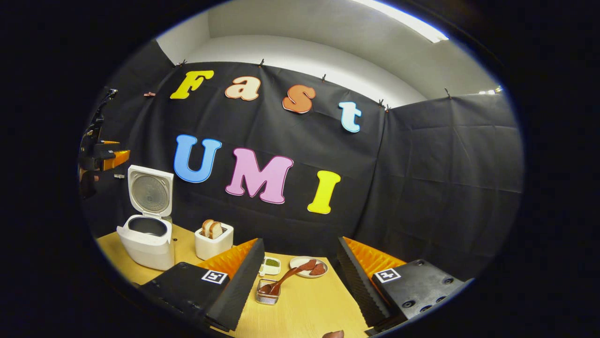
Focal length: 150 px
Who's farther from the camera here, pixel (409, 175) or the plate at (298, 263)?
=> The more distant is pixel (409, 175).
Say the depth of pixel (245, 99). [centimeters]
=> It's roughly 83.7 cm from the lens.
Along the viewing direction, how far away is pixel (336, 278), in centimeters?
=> Roughly 54.1 cm.
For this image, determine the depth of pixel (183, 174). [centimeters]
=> I'd estimate 72.5 cm.
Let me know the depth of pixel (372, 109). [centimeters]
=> Roughly 112.7 cm.
